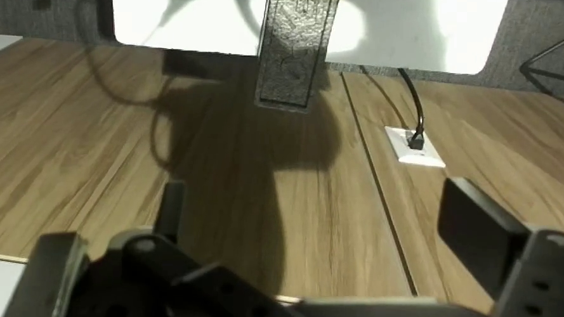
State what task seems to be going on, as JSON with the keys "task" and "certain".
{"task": "possibly approaching the white plate with the black cord, to plug in or unplug something", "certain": false}
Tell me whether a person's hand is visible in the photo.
No, none is visible.
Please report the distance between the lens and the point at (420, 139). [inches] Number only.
36.8
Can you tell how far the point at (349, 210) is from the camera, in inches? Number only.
29.3
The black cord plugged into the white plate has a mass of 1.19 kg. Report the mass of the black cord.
The black cord has a mass of 1.19 kg.
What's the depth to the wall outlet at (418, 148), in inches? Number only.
37.1
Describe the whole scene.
A wrist or gripper camera looks at a wood-grain surface, with dark gripper parts along the lower edge. A white plate with a black cord plugged into it is on the right, and a bright white panel with a dark textured piece in front of it is at the top. A large shadow falls across the wood.
